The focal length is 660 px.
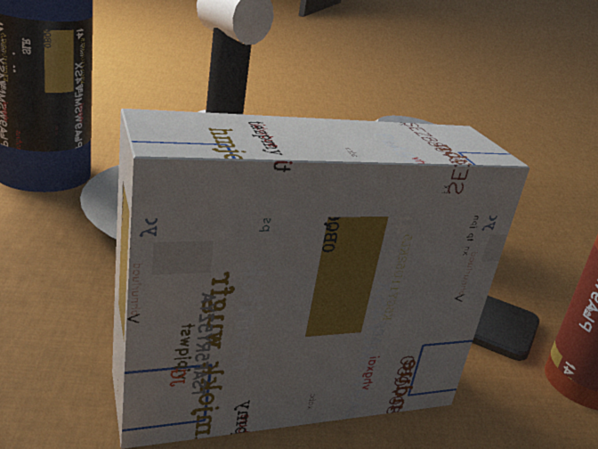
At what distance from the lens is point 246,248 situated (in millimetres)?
326

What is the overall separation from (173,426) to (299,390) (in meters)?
0.073

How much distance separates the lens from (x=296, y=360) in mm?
372

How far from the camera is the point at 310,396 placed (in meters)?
0.389

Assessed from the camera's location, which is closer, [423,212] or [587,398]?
[423,212]

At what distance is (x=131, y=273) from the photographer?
313mm

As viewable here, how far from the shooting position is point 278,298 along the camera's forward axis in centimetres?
34.7

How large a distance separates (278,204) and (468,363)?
0.235 metres

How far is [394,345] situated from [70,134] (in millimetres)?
372

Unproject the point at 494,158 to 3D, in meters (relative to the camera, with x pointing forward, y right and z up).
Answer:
(0.361, 0.108, 0.037)

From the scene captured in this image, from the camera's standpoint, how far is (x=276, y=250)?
332mm

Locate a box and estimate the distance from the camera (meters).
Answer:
[297, 268], 0.342 meters

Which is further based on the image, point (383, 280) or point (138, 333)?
point (383, 280)

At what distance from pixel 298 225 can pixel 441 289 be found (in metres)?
0.105

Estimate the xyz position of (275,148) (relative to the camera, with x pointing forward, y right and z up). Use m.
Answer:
(0.322, -0.011, 0.037)

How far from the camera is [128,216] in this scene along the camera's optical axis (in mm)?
310

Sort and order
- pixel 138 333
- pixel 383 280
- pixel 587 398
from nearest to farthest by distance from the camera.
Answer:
1. pixel 138 333
2. pixel 383 280
3. pixel 587 398

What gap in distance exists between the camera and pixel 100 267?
1.703ft
